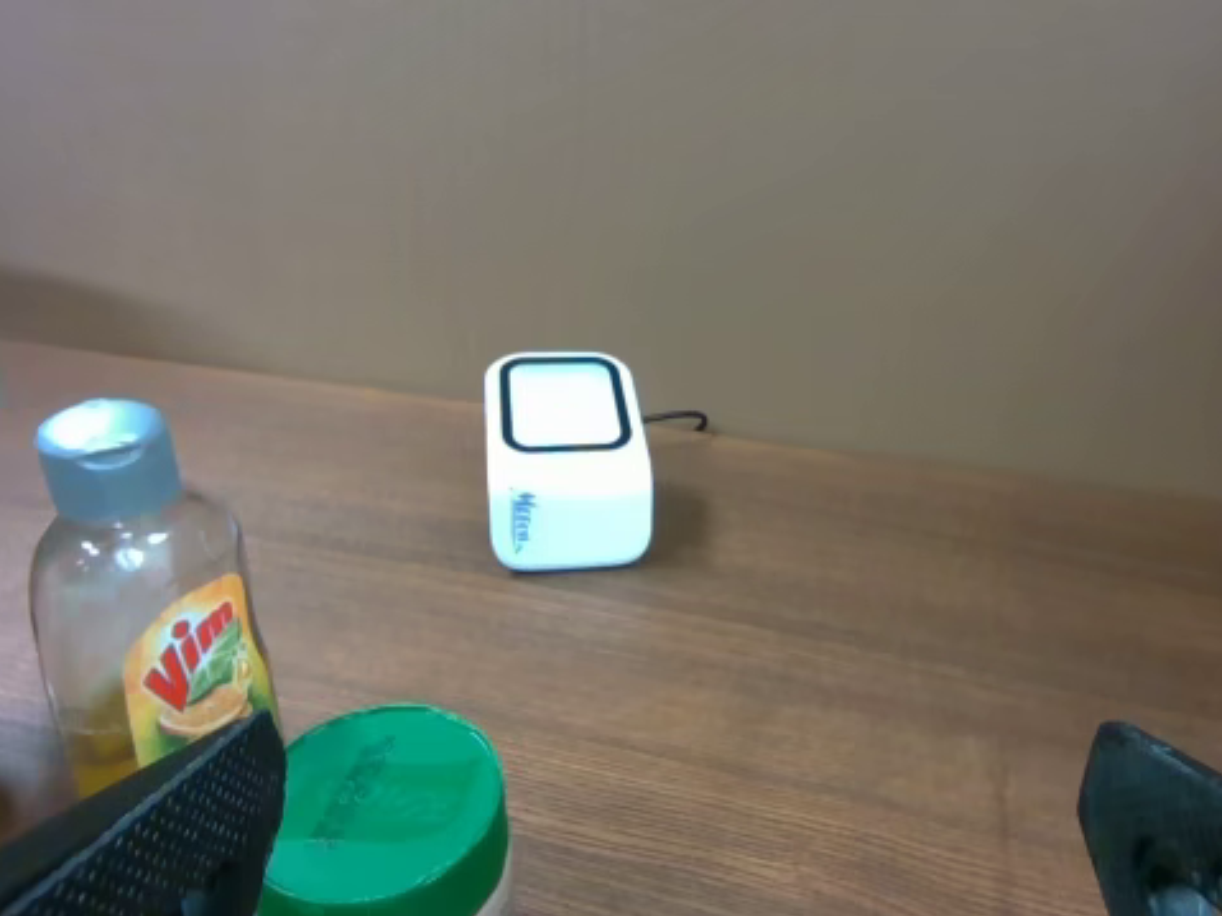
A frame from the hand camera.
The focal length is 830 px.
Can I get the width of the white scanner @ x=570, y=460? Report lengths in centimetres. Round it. 9 centimetres.
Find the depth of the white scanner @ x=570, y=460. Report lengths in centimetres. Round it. 45 centimetres.
